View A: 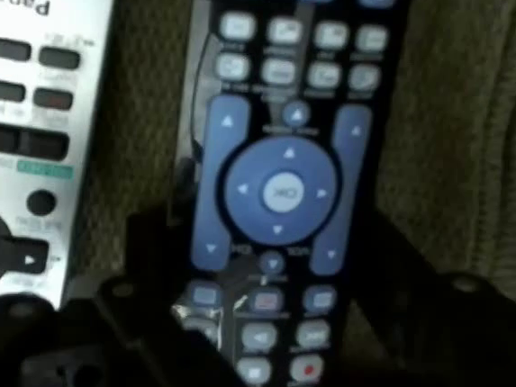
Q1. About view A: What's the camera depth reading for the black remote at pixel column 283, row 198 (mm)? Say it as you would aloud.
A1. One hundred forty-seven millimetres

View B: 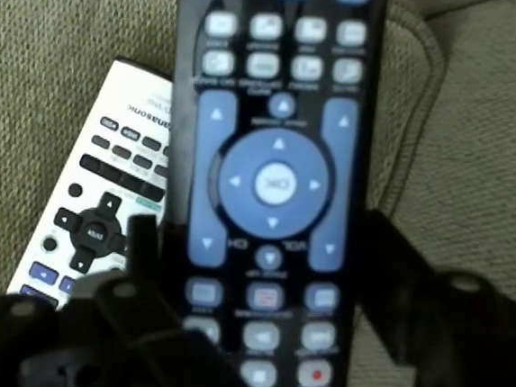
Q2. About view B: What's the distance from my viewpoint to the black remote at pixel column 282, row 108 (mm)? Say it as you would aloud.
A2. One hundred fifty-two millimetres

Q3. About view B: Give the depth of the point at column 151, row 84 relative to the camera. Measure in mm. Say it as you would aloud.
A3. Two hundred eighty-five millimetres

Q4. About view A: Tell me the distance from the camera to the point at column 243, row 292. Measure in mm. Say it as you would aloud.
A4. One hundred fifty-two millimetres

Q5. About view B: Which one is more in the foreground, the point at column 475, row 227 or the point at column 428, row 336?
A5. The point at column 428, row 336

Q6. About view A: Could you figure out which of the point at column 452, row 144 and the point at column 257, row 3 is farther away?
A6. The point at column 452, row 144

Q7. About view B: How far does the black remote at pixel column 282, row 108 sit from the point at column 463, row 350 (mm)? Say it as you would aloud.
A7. Sixty-seven millimetres

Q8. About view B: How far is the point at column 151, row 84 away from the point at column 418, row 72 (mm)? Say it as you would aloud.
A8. One hundred thirty-two millimetres

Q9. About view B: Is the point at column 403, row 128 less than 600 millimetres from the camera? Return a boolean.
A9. True

